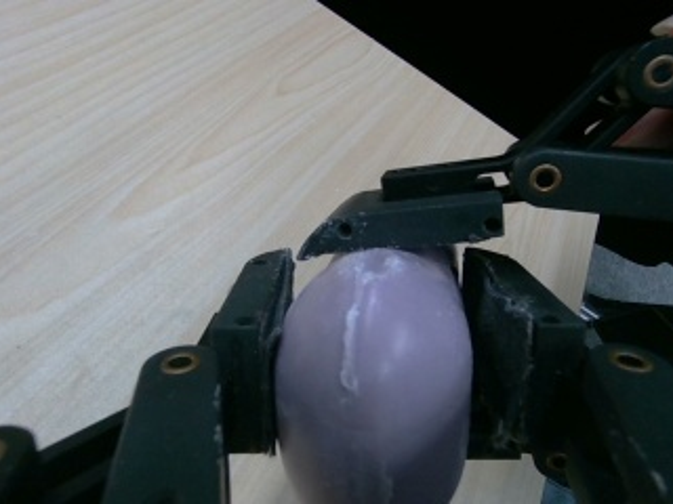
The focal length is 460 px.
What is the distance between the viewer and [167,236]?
9.33 inches

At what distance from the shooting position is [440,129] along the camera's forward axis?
0.37 meters

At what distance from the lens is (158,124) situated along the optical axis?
27.4 cm

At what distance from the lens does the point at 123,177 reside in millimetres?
247

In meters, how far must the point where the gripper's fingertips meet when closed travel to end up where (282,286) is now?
0.03

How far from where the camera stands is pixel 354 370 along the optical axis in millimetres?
66

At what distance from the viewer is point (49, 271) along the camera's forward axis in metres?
0.21

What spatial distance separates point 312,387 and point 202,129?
24.9 cm

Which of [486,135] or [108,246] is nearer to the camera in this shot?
[108,246]

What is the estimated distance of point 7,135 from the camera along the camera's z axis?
0.775 feet

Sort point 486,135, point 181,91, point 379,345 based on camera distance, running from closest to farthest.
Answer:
point 379,345 < point 181,91 < point 486,135

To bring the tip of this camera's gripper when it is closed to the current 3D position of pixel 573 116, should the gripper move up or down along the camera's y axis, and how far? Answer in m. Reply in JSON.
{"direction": "up", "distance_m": 0.032}

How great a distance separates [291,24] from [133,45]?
13.4 cm

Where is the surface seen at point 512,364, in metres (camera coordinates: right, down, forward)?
(0.029, 0.019, 0.076)

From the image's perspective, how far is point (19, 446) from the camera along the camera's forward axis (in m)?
0.05

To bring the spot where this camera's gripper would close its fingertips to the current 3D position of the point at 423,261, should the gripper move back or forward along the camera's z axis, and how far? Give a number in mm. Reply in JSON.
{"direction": "back", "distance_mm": 35}

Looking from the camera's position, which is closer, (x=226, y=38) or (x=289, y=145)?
(x=289, y=145)

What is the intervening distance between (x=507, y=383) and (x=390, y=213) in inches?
1.47

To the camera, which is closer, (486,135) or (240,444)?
(240,444)

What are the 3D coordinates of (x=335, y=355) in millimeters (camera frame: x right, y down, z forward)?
(0, 15, 67)

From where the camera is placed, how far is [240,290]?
0.283 ft

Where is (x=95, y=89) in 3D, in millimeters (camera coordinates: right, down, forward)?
(-143, -97, 272)

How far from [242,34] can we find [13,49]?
15.0 cm

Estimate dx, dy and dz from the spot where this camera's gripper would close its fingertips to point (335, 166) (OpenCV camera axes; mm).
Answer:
(-12, -65, 193)

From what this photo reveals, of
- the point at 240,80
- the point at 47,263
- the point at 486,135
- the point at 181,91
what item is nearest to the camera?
the point at 47,263

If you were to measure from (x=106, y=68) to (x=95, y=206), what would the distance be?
10.7 centimetres

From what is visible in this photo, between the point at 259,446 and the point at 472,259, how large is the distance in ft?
0.18
